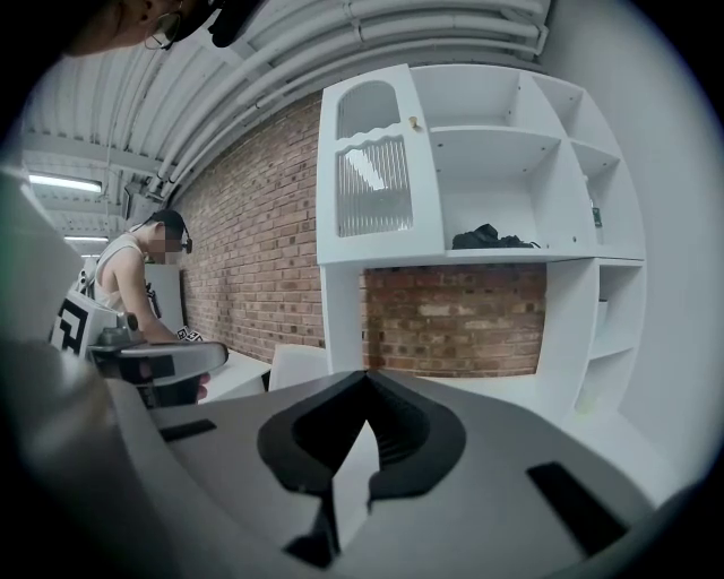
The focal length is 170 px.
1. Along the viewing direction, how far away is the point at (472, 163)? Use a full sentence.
The point at (472, 163) sits 41.7 cm from the camera.
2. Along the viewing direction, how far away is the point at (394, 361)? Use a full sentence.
The point at (394, 361) sits 70.6 cm from the camera.
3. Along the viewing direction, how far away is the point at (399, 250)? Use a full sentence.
The point at (399, 250) sits 34.8 cm from the camera.
